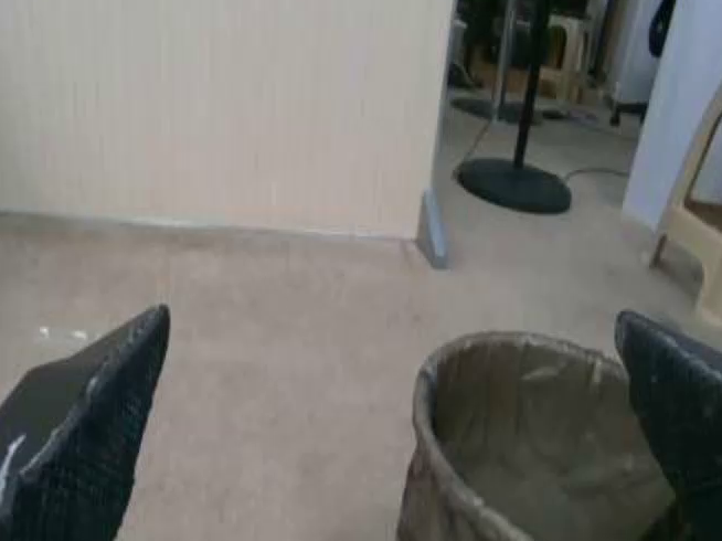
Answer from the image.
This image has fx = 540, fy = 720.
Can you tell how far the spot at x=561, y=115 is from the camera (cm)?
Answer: Somewhere near 339.2 cm.
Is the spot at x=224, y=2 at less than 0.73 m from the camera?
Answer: no
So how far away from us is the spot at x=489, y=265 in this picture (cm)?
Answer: Approximately 143.5 cm.
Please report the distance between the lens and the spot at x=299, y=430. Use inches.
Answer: I'd say 31.8 in.
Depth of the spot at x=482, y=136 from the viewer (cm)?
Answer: 266.5 cm from the camera.
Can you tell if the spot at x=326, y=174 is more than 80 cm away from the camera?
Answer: yes
